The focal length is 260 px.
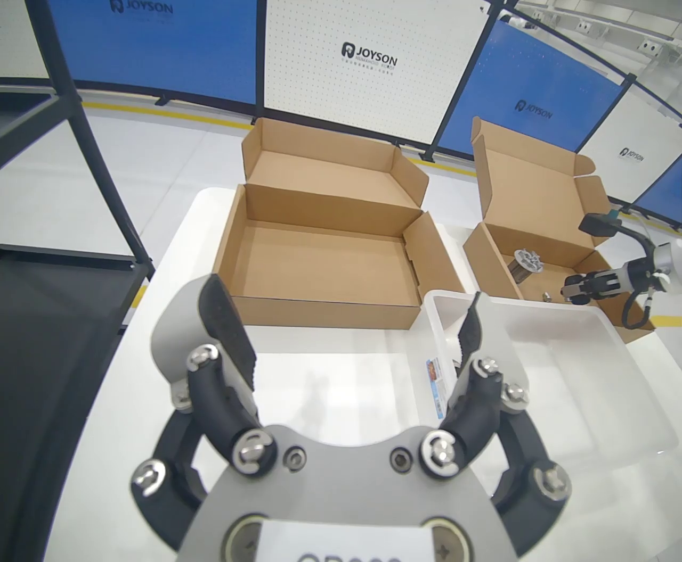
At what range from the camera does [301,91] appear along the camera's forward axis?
1.691 m

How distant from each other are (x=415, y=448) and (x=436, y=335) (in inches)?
8.84

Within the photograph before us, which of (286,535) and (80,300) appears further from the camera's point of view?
(80,300)

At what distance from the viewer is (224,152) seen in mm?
1621

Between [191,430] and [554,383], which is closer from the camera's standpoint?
[191,430]

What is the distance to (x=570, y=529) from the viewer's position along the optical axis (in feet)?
0.826

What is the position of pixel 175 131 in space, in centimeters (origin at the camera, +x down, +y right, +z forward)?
(-101.2, -111.2, 164.2)

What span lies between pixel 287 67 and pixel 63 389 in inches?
77.15

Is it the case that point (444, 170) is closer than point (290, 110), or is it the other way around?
point (290, 110)

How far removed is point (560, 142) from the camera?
7.279ft

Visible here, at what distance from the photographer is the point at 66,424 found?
1.130 ft

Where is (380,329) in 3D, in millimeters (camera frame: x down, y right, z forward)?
(66, 56, 360)

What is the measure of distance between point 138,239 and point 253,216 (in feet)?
0.904

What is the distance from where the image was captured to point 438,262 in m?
0.396

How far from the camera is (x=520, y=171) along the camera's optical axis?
557 mm

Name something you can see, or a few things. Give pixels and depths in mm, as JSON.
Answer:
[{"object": "tray", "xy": [559, 372], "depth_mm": 389}]

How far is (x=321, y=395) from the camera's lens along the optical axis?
291mm

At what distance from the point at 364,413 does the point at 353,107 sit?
208.9 cm
